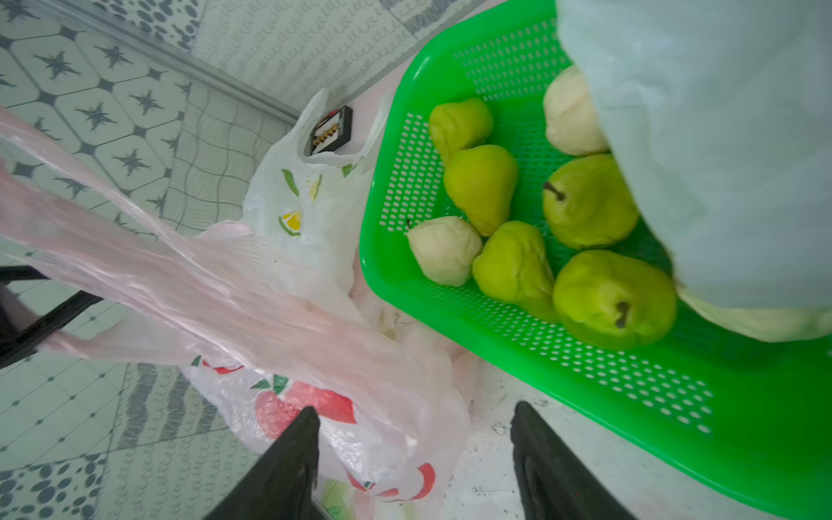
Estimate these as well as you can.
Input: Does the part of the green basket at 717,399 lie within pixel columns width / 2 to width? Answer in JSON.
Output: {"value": "yes"}
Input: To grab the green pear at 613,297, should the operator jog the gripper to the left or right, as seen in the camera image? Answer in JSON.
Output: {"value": "right"}
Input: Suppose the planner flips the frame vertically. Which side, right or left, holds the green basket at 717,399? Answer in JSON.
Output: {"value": "right"}
